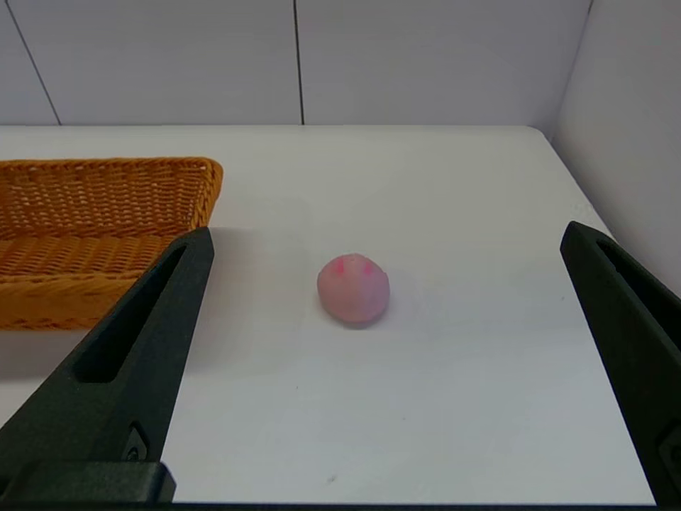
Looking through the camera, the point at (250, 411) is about 327 millimeters away.
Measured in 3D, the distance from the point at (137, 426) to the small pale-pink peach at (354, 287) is 285 millimeters.
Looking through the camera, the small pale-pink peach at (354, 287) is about 359 millimeters away.
